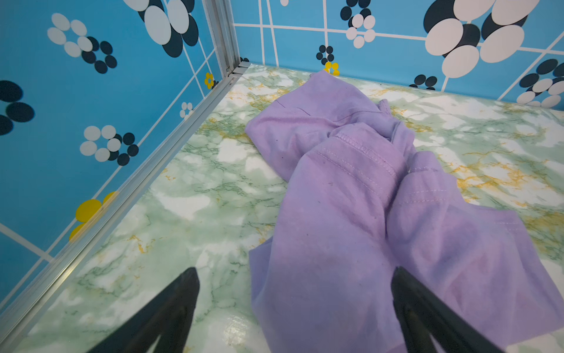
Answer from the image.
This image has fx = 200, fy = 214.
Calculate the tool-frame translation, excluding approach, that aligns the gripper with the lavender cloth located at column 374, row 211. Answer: right by 7.1 centimetres, then down by 2.2 centimetres
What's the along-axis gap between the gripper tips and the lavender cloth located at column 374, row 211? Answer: 7.1 centimetres
